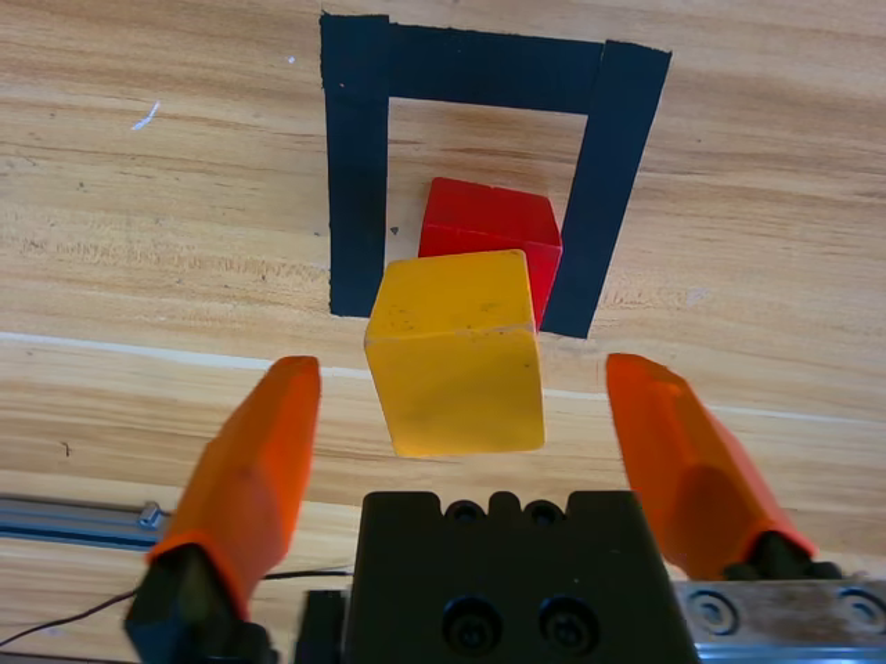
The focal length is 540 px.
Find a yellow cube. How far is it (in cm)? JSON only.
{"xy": [450, 332], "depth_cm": 12.1}
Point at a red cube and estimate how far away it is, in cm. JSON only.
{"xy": [472, 217], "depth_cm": 15.7}
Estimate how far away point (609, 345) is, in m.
0.217
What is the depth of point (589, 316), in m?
0.210
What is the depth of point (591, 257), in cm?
19.5
